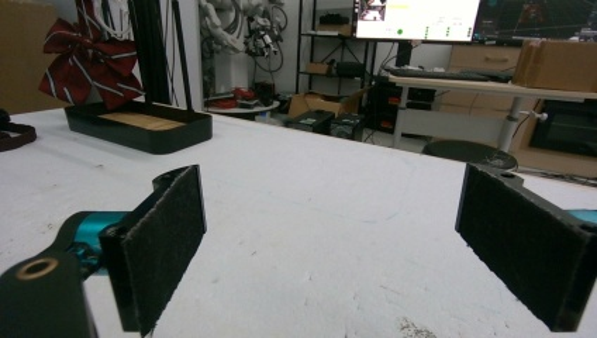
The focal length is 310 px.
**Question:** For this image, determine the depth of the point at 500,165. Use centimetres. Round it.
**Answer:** 103 cm.

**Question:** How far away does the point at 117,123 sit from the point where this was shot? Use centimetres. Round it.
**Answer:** 37 cm.

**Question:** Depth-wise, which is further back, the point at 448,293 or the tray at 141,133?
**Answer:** The tray at 141,133.

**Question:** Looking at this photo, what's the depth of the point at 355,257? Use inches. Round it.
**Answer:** 8 in.

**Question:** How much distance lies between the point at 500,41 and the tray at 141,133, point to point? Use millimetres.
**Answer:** 1748 mm.

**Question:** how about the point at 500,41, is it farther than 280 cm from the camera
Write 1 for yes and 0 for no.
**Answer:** 0

